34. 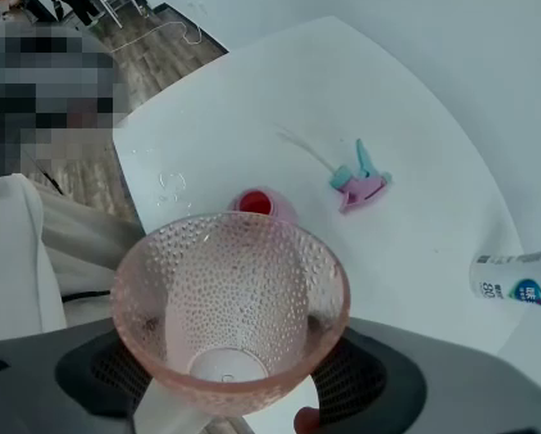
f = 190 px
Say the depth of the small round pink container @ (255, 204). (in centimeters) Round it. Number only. 13
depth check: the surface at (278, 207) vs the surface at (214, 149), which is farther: surface at (214, 149)
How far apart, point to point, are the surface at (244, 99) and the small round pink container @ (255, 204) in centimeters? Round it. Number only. 28
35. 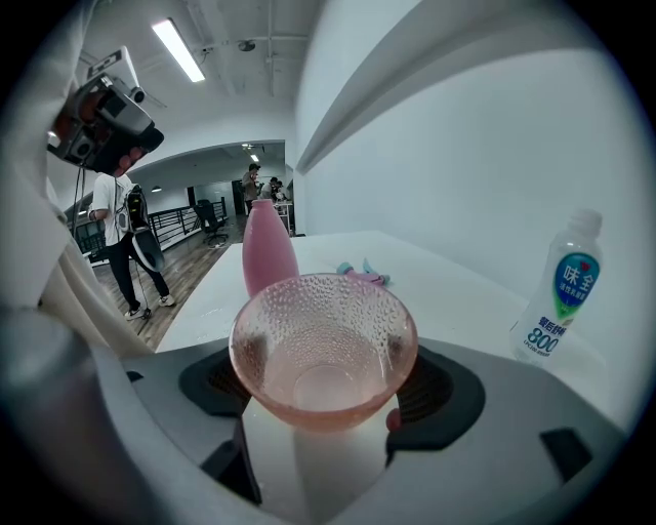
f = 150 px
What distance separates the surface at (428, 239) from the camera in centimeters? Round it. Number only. 47
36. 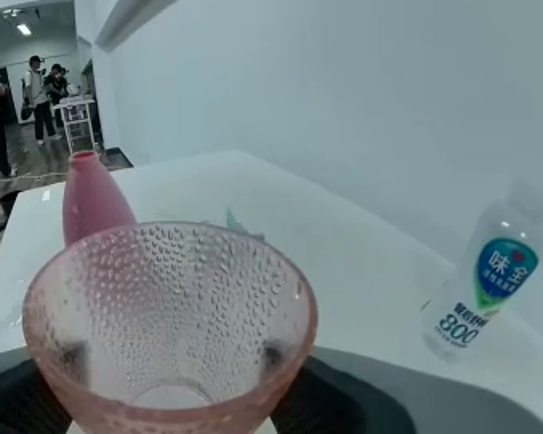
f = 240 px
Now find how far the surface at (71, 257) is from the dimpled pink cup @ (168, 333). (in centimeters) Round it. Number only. 6
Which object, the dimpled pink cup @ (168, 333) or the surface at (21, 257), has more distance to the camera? surface at (21, 257)
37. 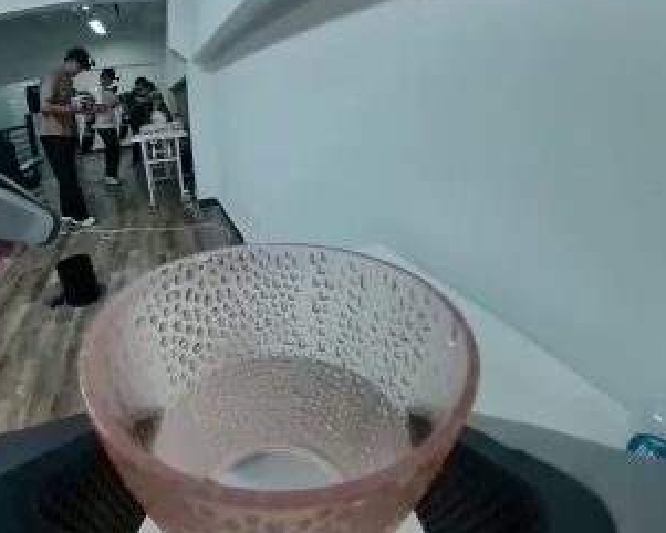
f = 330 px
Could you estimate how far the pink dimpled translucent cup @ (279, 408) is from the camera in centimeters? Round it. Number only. 11
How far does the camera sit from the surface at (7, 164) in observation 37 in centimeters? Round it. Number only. 232
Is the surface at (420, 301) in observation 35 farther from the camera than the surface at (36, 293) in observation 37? nope
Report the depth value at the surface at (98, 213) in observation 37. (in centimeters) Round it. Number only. 309
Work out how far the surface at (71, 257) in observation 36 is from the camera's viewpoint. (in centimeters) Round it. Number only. 6
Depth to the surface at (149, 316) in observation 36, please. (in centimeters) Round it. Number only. 9
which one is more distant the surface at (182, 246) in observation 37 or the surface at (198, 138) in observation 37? surface at (198, 138) in observation 37
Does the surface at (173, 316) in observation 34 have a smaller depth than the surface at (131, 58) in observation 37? yep
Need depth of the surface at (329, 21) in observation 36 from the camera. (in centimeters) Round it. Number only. 47
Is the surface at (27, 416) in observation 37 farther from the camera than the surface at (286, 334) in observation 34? yep
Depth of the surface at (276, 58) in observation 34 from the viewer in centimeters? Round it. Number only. 34
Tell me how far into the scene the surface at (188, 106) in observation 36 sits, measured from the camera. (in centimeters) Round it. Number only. 103
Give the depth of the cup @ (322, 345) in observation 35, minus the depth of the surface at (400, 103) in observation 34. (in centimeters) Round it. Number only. -21
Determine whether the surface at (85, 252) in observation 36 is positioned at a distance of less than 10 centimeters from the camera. yep
